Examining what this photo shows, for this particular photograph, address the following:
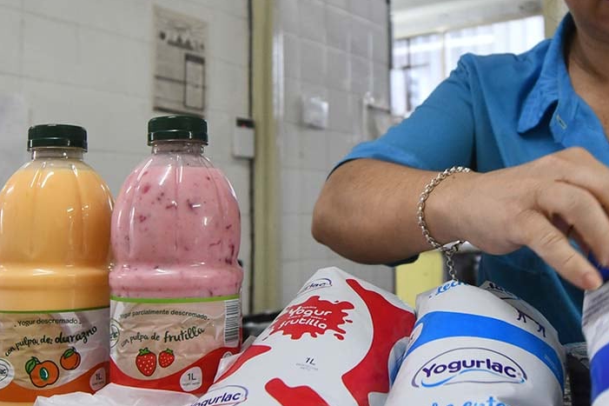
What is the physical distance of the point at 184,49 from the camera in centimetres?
212

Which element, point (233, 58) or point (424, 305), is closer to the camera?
point (424, 305)

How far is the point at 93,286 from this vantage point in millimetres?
626

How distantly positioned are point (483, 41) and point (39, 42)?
4.79m

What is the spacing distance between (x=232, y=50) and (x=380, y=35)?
0.86 m

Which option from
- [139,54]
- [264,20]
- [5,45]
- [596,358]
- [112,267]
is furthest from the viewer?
[264,20]

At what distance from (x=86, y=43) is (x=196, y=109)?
16.2 inches

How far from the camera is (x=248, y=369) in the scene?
495 mm

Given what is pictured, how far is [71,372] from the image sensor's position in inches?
23.9

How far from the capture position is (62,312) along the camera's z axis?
23.7 inches

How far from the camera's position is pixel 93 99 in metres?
1.85

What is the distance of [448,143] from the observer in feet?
2.85

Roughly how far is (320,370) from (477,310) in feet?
0.42

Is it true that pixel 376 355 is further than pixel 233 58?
No

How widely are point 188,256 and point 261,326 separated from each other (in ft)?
2.07

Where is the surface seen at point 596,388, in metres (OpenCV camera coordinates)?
(0.17, 0.11, 0.38)

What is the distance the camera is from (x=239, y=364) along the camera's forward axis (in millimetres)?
514

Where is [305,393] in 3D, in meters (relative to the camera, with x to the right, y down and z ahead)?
(0.00, 0.13, 0.46)

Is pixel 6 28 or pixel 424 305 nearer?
pixel 424 305

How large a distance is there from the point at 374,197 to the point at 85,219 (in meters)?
0.28

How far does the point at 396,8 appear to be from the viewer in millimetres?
5913

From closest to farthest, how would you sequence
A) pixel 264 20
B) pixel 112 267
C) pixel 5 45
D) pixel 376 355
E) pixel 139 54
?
1. pixel 376 355
2. pixel 112 267
3. pixel 5 45
4. pixel 139 54
5. pixel 264 20

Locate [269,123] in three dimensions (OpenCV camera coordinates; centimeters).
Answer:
(-12, -28, 234)
